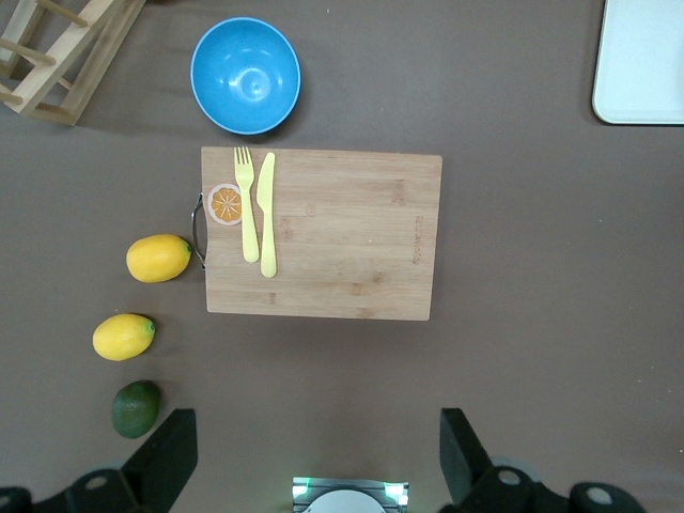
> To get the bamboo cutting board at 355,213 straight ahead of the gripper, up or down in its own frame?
The gripper should go up.
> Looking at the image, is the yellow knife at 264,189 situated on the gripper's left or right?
For the yellow knife at 264,189, it's left.
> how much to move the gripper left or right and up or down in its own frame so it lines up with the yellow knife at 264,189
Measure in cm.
It's 10.2 cm to the left and 12.4 cm up in the gripper's frame.
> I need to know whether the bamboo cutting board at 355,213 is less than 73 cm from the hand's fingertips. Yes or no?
Yes.
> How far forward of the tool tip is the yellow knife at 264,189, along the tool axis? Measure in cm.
Estimated 41.9 cm.
